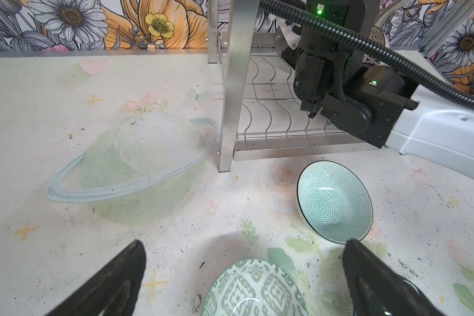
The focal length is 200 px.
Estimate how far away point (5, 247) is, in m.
0.26
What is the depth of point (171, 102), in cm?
41.7
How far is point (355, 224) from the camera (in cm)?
30.1
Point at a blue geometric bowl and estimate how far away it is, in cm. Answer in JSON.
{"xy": [333, 195], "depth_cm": 34.4}
